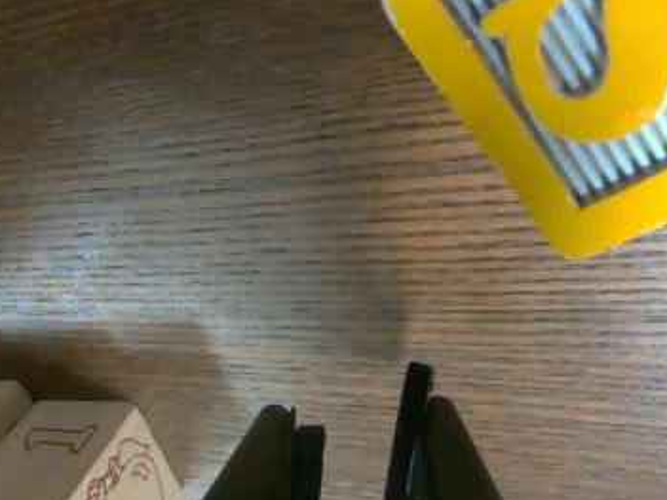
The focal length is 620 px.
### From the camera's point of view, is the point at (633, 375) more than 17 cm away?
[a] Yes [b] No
[b] No

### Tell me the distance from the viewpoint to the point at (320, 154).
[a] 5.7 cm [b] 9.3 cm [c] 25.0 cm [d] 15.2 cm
[b] 9.3 cm

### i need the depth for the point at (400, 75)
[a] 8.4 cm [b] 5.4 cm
[a] 8.4 cm

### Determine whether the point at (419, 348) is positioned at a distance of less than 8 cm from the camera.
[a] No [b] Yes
[a] No

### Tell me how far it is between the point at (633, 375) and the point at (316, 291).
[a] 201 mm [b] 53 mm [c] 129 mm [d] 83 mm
[b] 53 mm

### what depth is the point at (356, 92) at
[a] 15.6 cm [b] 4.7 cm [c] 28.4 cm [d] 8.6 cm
[d] 8.6 cm

